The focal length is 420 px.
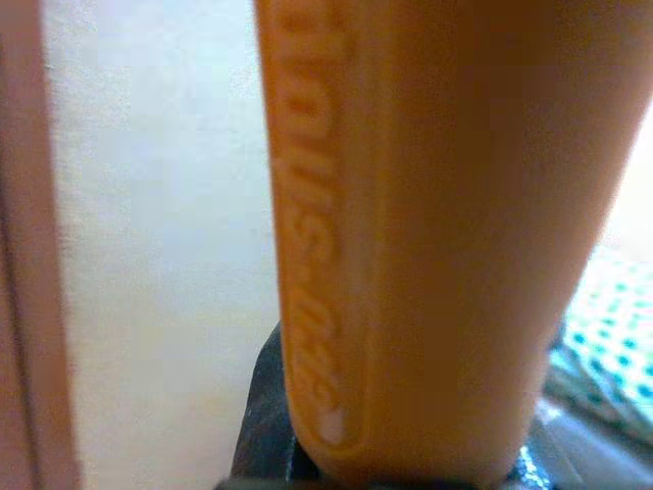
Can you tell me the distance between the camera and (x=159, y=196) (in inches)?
17.88

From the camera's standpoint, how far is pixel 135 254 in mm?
462

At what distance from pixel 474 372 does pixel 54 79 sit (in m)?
0.410

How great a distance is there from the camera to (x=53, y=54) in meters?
0.333

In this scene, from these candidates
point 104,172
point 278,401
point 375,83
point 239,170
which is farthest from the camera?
point 239,170

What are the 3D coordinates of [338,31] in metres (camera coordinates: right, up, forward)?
(0.001, 0.022, 0.042)

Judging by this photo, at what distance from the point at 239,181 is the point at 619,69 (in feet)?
1.591

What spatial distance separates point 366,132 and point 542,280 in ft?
0.091

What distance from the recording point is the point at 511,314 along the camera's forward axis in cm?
5.0

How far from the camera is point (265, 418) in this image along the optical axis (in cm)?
6.8

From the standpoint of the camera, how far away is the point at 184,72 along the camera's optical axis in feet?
1.353

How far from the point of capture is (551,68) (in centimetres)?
3.9

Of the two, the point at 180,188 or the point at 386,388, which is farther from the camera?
the point at 180,188

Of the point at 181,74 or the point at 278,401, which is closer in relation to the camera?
the point at 278,401

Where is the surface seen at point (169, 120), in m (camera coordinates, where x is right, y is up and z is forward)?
(-0.166, 0.128, 0.427)

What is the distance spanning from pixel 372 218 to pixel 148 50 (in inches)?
16.36

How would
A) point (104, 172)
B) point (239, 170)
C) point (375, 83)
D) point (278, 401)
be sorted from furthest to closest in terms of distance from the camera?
point (239, 170)
point (104, 172)
point (278, 401)
point (375, 83)

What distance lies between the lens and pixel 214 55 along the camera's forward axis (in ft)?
1.378

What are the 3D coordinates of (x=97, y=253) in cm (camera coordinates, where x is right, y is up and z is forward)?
(-24.5, -1.0, 43.2)

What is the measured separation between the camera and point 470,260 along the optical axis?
0.047 metres

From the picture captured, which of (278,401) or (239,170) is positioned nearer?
(278,401)

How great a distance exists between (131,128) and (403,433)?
0.422 m

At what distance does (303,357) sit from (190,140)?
43.4 centimetres
